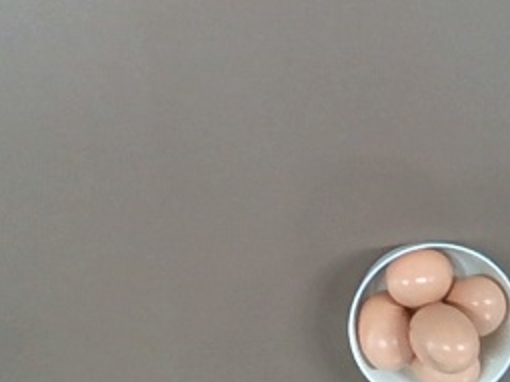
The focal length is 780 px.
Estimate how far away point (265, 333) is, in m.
0.58
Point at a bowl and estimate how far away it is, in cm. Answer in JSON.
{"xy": [503, 345], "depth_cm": 53.3}
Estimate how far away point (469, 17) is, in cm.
54.4
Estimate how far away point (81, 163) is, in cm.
56.6
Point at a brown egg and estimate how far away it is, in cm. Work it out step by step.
Pixel: (485, 301)
Edges: (460, 280), (501, 321)
Apparent size = sqrt((501 - 460)^2 + (321 - 280)^2) = 58 px
True size ≈ 3.8 cm
Distance from the camera = focal length * true size / apparent size = 780 * 3.8 / 58 = 51.1 cm
